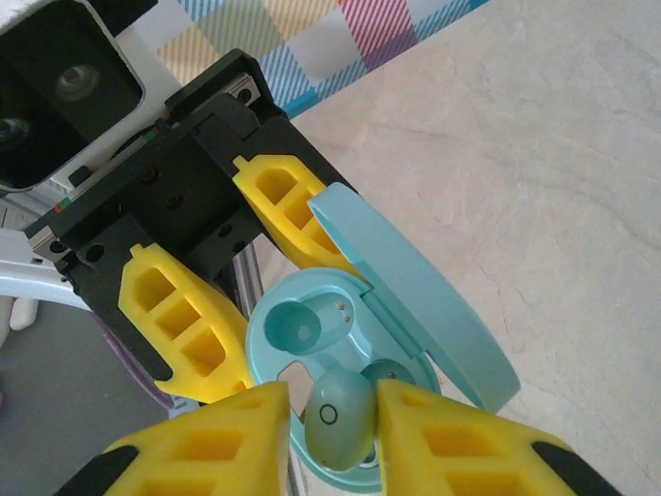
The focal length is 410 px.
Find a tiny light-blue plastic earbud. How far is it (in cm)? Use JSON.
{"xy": [341, 410], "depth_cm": 8.2}
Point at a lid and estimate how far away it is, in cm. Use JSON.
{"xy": [432, 314], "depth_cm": 7.0}
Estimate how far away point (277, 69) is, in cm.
59.7
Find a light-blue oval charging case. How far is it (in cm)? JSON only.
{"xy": [324, 319], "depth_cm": 11.2}
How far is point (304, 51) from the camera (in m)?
0.587
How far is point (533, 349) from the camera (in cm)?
33.6
